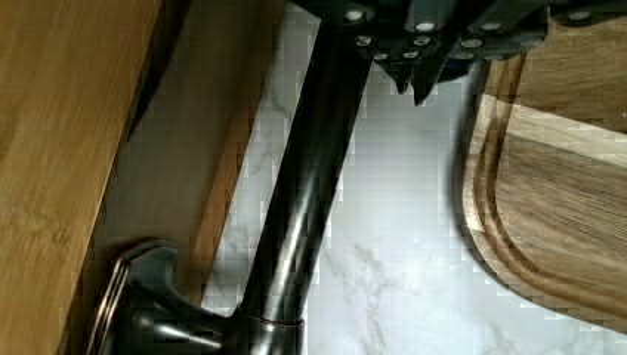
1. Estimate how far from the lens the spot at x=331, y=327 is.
Around 22.6 cm.
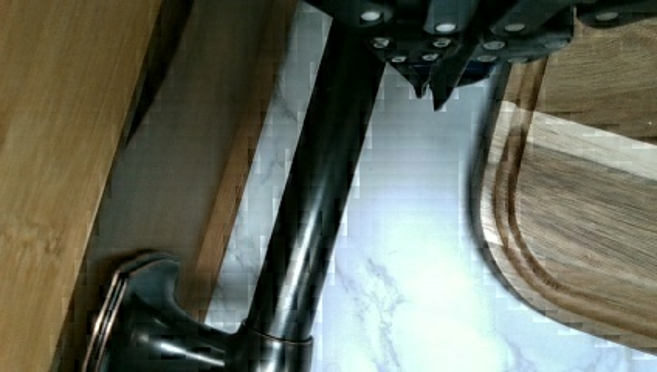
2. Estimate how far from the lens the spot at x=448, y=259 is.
Around 22.4 cm.
